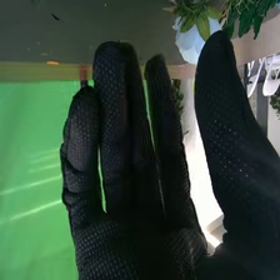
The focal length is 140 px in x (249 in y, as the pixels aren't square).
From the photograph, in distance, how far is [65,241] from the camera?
125.1 centimetres

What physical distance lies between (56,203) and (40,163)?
0.756 feet

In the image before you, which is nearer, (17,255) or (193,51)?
(193,51)

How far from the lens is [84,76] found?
0.371 m

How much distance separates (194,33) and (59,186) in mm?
1335

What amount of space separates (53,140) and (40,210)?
0.334 m

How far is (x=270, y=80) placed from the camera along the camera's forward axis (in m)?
2.335

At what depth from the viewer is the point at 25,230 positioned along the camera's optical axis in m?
1.087

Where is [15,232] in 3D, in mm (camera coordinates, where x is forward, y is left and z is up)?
(1053, 945, -393)

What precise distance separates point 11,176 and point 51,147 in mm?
275

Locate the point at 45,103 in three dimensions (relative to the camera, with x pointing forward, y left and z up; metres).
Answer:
(1.111, 0.759, 0.160)

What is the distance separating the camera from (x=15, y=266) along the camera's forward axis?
3.481 feet

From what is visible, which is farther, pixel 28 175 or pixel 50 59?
pixel 28 175

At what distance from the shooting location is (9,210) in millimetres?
1028

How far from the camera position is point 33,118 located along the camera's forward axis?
107.6 cm

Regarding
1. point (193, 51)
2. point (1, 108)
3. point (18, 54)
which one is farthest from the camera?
point (1, 108)

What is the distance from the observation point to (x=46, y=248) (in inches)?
46.10

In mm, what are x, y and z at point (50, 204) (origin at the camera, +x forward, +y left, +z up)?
(1175, 761, -308)

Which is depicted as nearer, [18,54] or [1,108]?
[18,54]

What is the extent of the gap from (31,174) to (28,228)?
240 millimetres

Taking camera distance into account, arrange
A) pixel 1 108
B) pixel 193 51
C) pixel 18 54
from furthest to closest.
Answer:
1. pixel 1 108
2. pixel 18 54
3. pixel 193 51

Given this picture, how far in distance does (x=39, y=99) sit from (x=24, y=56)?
106.0cm

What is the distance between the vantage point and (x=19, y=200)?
3.467ft
